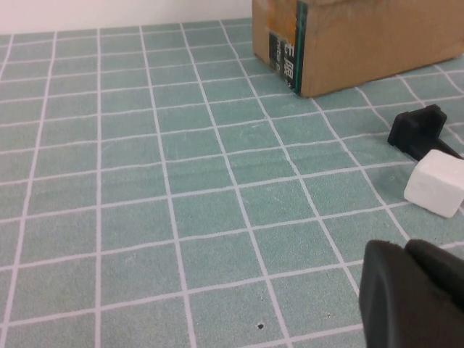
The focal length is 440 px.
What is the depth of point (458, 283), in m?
0.09
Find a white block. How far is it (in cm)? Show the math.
Location: (436, 184)
Edge pixels: (428, 209), (449, 155)
Size in the image = √((449 − 428)² + (209 − 155)²) = 58 px
Real size ≈ 3.9 cm
Distance = focal length × real size / size in the image = 440 × 3.9 / 58 = 29.6 cm
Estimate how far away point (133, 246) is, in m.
0.28
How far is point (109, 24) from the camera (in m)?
0.52
